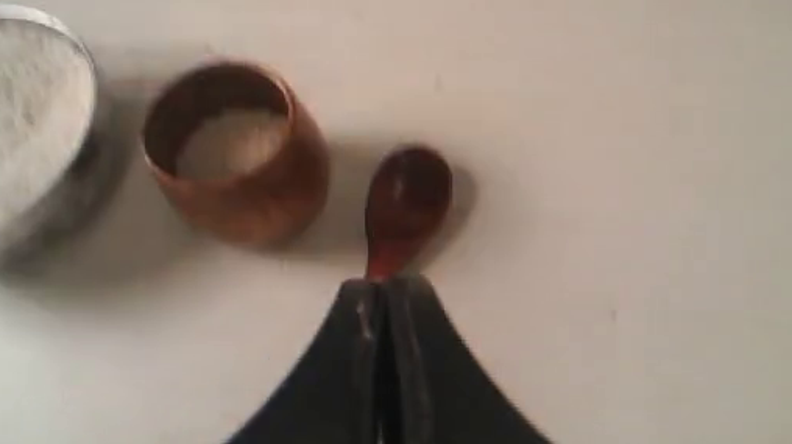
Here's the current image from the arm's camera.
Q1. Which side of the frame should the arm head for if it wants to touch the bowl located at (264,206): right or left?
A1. Left

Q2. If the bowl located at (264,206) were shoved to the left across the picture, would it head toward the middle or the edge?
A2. The edge

